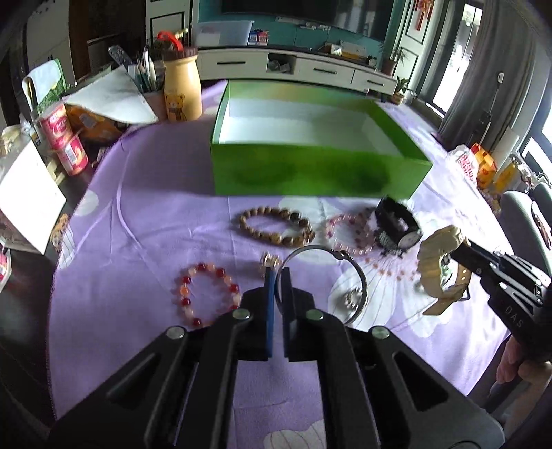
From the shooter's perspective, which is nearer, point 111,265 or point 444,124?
point 111,265

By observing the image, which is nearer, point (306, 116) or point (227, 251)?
point (227, 251)

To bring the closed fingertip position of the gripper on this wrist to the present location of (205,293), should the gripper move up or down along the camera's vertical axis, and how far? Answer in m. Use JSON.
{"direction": "down", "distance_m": 0.030}

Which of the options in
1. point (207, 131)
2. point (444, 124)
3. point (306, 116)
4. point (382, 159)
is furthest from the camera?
point (444, 124)

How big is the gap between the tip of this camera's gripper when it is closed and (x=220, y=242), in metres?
0.088

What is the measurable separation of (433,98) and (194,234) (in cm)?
336.2

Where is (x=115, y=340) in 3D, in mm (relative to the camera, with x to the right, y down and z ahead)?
(-143, 108, 123)

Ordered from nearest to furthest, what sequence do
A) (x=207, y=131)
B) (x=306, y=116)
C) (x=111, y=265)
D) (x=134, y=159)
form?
1. (x=111, y=265)
2. (x=134, y=159)
3. (x=207, y=131)
4. (x=306, y=116)

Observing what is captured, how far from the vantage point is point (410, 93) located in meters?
2.020

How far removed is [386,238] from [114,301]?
30.2cm

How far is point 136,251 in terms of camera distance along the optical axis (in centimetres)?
17.9

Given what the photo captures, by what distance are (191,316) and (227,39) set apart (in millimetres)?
1878

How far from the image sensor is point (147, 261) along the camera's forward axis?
176 mm

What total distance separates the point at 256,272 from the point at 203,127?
0.270 m

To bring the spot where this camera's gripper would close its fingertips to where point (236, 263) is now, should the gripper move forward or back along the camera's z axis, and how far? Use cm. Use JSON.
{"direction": "forward", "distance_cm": 5.9}

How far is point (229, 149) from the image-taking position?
18.5cm

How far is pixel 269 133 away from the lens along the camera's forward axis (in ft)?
1.071

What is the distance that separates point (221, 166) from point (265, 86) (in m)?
0.210

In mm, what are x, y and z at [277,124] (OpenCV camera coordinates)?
(2, -167, 350)

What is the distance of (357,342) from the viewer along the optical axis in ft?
0.222

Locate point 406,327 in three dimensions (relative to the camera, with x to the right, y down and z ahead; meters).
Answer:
(0.132, 0.110, 0.164)

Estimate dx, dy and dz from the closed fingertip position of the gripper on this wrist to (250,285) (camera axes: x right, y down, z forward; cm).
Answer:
(-2.2, 2.4, 4.9)

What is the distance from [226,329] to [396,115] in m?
0.699

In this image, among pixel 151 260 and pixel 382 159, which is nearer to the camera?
pixel 151 260

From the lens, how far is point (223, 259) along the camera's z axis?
0.190 metres

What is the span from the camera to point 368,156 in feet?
0.671

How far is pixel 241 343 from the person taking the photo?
0.221ft
